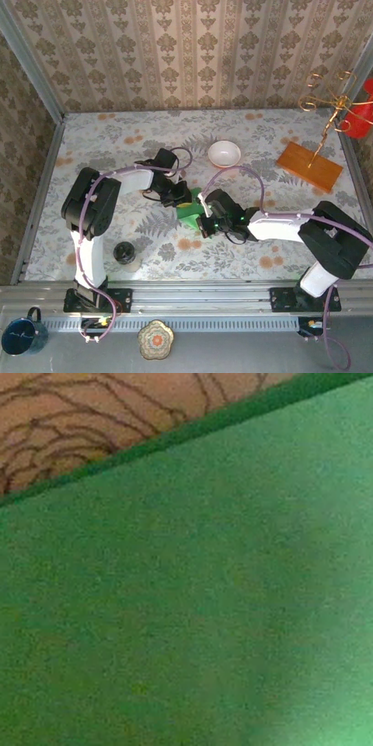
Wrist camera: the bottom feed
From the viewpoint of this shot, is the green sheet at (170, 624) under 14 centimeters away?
yep

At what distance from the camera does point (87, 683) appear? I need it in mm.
Maybe 71 millimeters.

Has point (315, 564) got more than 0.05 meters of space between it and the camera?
yep

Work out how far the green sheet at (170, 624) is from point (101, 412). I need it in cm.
My estimate is 2.3 centimeters.

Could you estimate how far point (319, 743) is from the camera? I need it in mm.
Maybe 98 millimeters.

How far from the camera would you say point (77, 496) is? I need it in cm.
Depth: 6.1 centimeters.

